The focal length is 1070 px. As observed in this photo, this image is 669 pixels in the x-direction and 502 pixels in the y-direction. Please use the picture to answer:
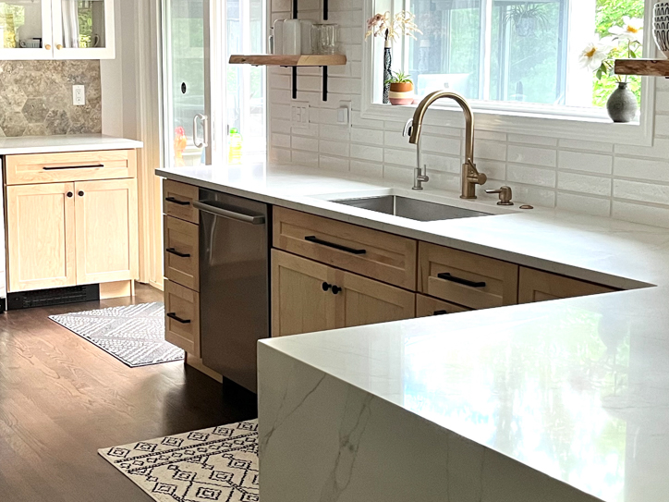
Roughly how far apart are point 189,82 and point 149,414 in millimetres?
2426

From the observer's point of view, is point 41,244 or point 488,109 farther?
point 41,244

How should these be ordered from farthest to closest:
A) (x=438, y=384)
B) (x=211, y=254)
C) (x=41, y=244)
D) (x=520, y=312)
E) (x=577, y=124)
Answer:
(x=41, y=244) → (x=211, y=254) → (x=577, y=124) → (x=520, y=312) → (x=438, y=384)

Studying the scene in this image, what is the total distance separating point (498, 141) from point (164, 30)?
288 cm

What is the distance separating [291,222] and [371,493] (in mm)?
2248

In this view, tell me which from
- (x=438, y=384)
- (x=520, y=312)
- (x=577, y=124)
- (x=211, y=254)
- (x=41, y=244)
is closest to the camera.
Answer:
(x=438, y=384)

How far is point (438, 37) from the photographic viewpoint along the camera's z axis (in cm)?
444

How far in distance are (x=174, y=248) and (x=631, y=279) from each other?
2.56 metres

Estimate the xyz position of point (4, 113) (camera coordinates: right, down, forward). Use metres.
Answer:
(-1.96, -0.82, 6.25)

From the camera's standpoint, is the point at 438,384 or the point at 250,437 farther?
the point at 250,437

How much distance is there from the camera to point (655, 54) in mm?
3263

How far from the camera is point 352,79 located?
180 inches

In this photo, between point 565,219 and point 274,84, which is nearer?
point 565,219

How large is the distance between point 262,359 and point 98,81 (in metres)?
4.94

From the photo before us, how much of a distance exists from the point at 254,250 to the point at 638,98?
1471 millimetres

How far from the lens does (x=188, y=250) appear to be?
4561mm

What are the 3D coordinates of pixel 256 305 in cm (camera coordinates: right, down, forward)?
(-30, 21, 410)

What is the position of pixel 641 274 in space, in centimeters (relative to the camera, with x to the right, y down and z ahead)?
(72, 5, 260)

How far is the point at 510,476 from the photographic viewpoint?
1.37 metres

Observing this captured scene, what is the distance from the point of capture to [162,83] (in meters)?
6.19

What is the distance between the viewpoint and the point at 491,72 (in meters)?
4.19

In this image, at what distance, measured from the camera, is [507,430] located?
1461 millimetres

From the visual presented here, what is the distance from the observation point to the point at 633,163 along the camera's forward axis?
335 centimetres
